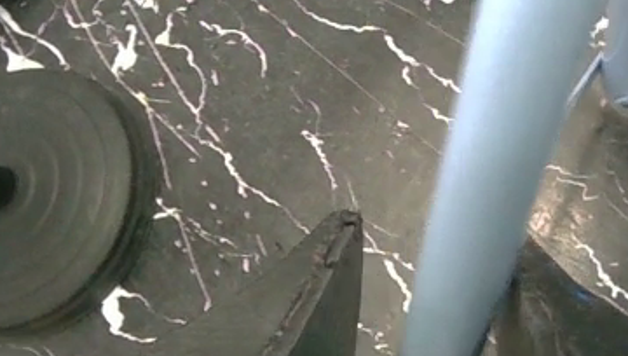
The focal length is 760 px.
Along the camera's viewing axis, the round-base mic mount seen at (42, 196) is 31.3 centimeters out.
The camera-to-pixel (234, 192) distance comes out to 30.7 centimeters.
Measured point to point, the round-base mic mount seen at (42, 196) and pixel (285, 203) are 9.4 centimeters apart.
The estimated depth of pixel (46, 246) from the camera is 30.9 centimeters.
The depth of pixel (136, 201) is 31.0 centimeters.
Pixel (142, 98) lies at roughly 33.0 centimeters from the camera.
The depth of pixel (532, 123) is 9.7 centimeters.
